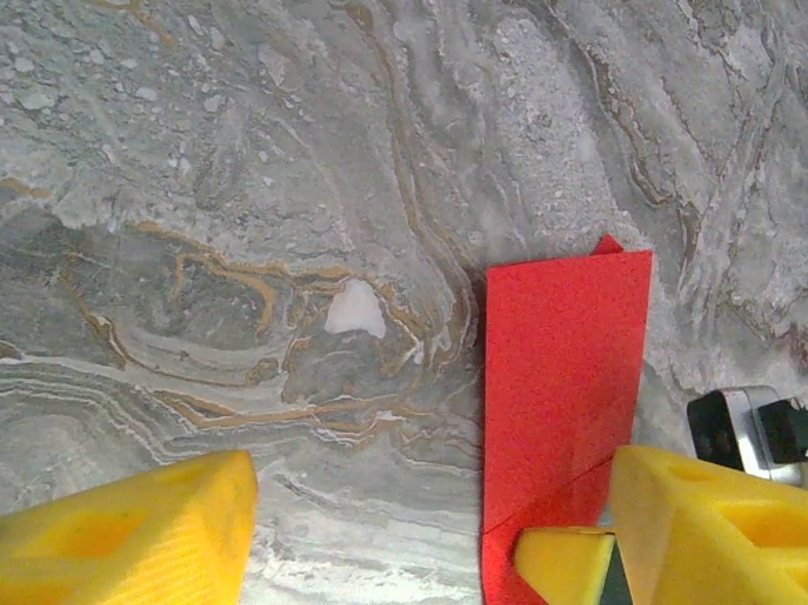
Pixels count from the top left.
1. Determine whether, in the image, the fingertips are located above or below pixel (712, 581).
Above.
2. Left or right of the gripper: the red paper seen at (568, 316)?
Right.
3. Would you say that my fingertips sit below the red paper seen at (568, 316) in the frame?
Yes.
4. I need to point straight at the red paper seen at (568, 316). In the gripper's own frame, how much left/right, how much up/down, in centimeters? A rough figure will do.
Right 6cm, down 4cm.
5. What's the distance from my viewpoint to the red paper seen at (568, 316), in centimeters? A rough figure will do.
22cm.
